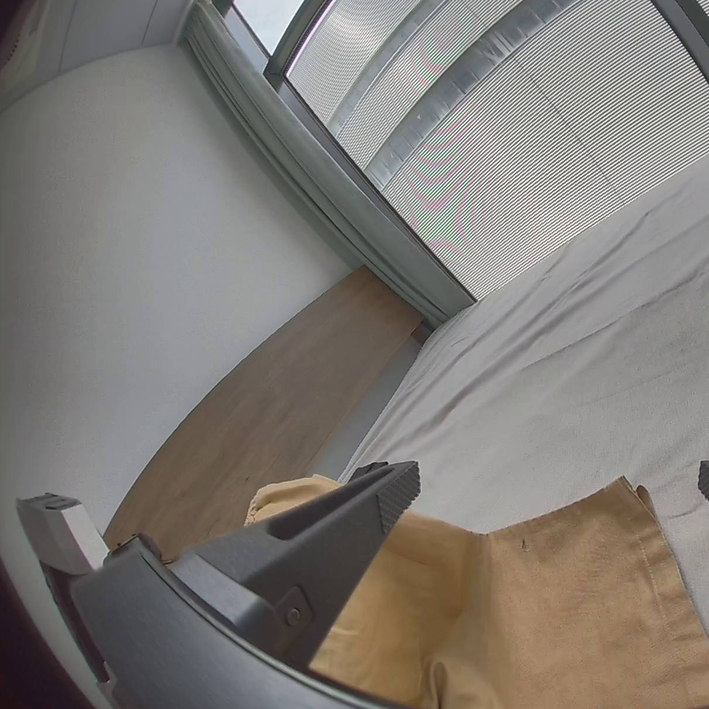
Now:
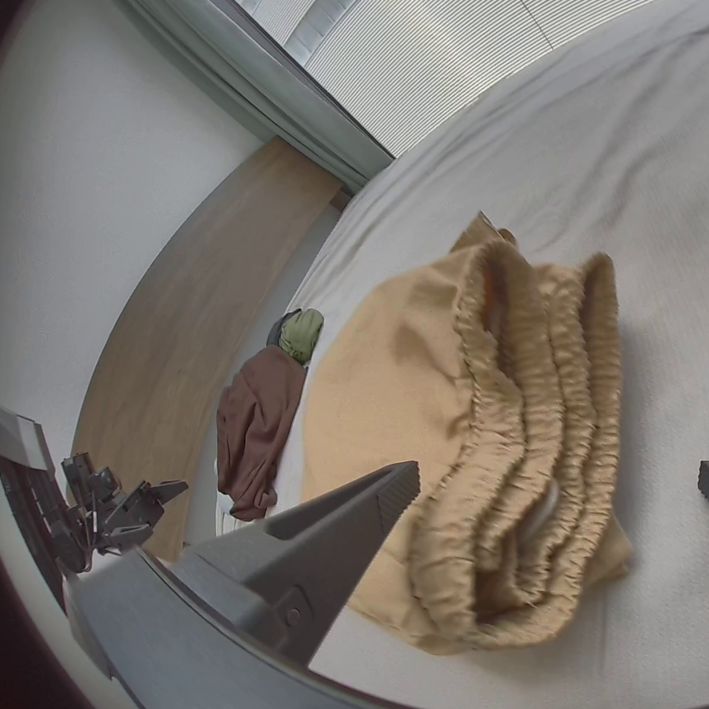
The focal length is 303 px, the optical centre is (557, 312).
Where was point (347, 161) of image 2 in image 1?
[429, 298]
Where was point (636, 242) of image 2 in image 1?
out of view
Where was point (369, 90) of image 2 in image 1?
[452, 234]
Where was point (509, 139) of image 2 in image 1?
[613, 337]
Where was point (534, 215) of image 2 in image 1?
[669, 466]
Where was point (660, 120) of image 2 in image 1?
out of view
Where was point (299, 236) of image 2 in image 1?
[380, 366]
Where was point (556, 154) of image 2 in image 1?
[676, 384]
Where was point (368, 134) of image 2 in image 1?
[449, 274]
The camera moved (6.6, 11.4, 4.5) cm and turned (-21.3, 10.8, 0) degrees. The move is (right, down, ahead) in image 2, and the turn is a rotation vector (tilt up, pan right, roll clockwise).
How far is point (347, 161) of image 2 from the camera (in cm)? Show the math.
Same point in image 1: (429, 298)
Lens distortion: too large to triangulate
Estimated depth ≈ 104.6 cm
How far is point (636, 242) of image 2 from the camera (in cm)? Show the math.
Same point in image 1: out of view, so can't triangulate
Estimated depth ≈ 16.8 cm
